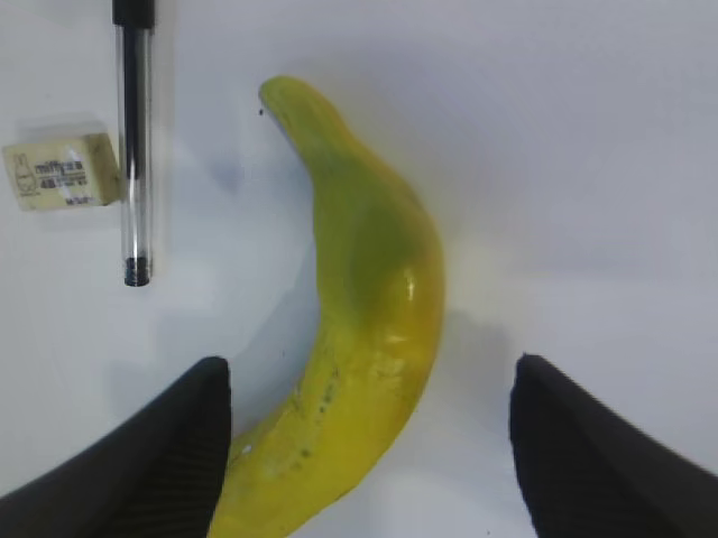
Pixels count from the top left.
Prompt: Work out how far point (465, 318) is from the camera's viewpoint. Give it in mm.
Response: 172 mm from the camera.

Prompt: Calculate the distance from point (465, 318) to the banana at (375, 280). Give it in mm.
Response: Close to 48 mm.

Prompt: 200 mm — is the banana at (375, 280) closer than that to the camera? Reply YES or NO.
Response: YES

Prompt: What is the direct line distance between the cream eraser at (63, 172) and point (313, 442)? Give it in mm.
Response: About 113 mm, straight-line.

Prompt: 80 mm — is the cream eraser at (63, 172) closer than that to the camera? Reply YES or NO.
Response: NO

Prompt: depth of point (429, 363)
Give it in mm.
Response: Point (429, 363) sits about 146 mm away.

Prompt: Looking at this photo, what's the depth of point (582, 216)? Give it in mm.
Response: The camera is 154 mm from point (582, 216).

